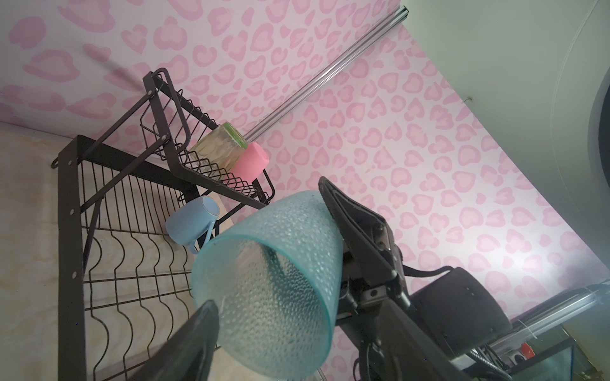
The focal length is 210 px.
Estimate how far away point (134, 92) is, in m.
0.475
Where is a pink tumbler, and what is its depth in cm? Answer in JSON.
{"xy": [253, 162], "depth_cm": 48.0}
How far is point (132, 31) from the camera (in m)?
0.382
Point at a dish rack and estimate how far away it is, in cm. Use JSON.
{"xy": [125, 298], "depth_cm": 35.4}
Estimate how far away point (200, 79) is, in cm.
54.5
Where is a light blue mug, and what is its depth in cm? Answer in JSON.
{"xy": [193, 218], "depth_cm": 49.0}
